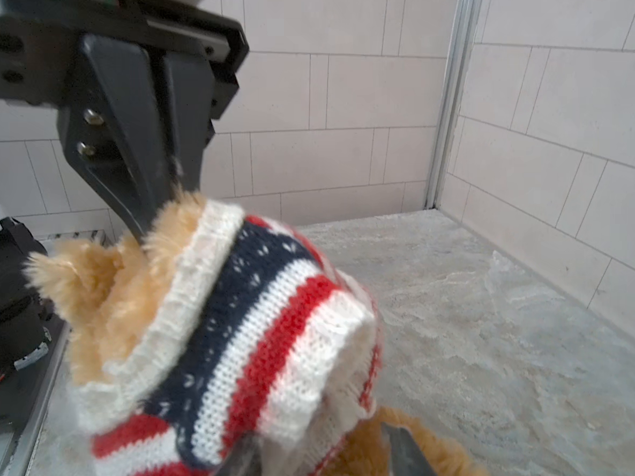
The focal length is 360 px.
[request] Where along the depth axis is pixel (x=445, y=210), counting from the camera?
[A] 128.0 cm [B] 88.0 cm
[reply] B
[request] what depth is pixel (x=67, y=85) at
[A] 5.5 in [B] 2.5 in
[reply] A
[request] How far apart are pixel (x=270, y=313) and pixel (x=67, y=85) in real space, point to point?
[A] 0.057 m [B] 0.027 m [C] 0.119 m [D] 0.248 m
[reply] C
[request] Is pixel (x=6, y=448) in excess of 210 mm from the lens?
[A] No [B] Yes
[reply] B
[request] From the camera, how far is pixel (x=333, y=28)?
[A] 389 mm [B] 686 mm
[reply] B
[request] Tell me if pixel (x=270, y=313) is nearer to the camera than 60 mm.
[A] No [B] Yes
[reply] A
